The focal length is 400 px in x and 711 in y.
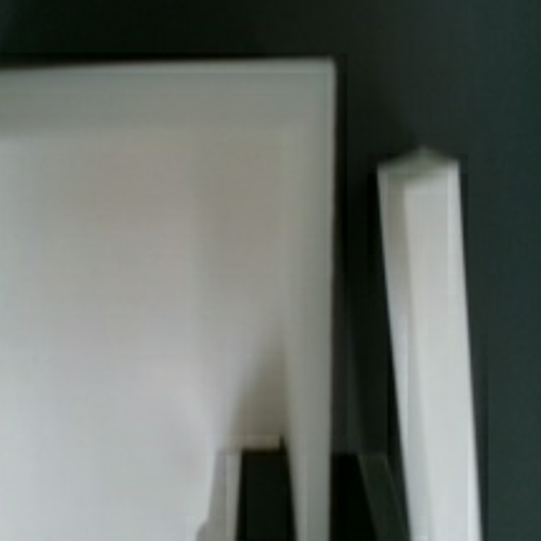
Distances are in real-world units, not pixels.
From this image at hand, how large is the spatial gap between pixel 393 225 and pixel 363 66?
0.040 metres

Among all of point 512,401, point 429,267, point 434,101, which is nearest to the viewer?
point 429,267

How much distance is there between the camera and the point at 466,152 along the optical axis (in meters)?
0.176

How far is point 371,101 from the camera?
0.170m

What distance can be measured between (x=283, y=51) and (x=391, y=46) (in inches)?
1.80

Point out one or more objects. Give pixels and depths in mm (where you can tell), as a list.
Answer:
- housing (137, 270)
- white strip (418, 320): 155 mm

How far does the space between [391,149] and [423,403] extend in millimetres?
62

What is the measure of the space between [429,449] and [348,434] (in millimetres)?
41

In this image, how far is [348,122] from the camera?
6.71 inches

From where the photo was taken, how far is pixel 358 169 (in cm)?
17.4

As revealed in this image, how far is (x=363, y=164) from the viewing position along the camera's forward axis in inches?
6.84

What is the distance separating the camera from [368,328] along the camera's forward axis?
0.186 metres

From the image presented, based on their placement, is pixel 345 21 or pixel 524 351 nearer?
pixel 345 21

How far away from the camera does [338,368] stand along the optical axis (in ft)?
0.617

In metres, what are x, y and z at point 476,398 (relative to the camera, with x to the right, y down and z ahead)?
(0.100, 0.035, 0.194)

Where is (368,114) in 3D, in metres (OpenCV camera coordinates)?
(0.042, -0.038, 0.171)

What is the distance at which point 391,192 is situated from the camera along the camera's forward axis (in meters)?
0.163

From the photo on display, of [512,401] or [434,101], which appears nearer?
[434,101]
